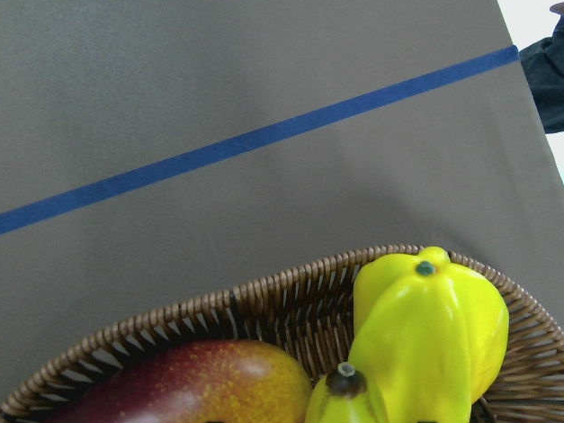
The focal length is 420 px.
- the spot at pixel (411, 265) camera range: 17.4 centimeters
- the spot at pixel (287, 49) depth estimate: 24.0 centimeters
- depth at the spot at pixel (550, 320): 21.2 centimeters
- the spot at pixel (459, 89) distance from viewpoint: 25.7 centimeters
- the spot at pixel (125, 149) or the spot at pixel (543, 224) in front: the spot at pixel (125, 149)
